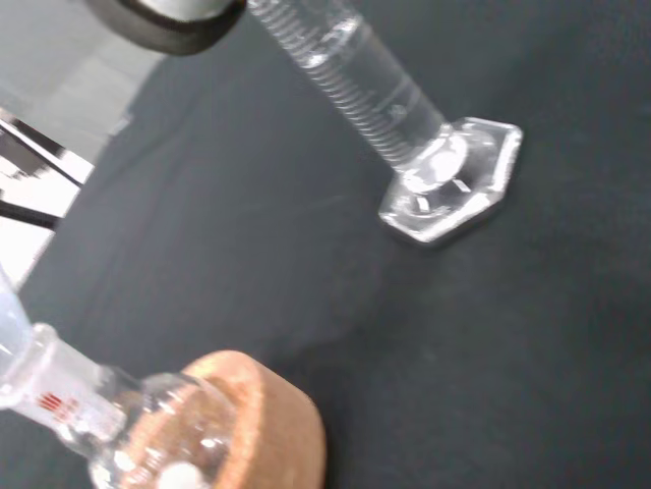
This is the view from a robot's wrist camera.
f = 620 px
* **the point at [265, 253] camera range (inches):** 12.7
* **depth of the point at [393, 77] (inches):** 8.6
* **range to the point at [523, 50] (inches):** 10.8
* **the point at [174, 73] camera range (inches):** 31.0
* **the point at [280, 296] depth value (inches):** 11.3
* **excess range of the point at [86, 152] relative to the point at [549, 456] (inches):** 77.5
